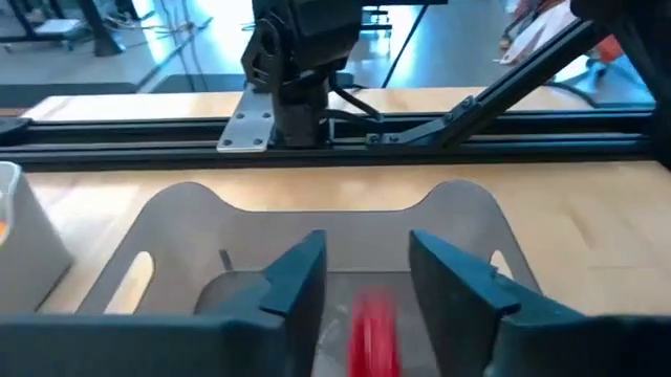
How far off is the darker grey basket at x=179, y=214 from whoever took this picture? (Unit: centimeters)
about 20.0 cm
Camera-to-point x=439, y=21 range? (Unit: centimeters)
about 290.5 cm
Camera-to-point x=49, y=161 range? (Unit: centimeters)
about 32.8 cm
Can you tell how far point x=379, y=64 is from the camera? (Unit: centimeters)
about 230.1 cm
Tell me how far into the scene point x=459, y=208 sits, measured from the camera. (Unit: centimeters)
about 20.0 cm
What's the spatial distance between the darker grey basket at x=179, y=214 and point x=49, y=161? (Unit: centimeters)
about 23.2 cm
In the actual world, point x=64, y=341 is how far from point x=439, y=21? (Unit: centimeters)
about 335.7 cm
Is point x=64, y=341 nearer the camera than point x=33, y=196, or is it the reverse?
point x=64, y=341
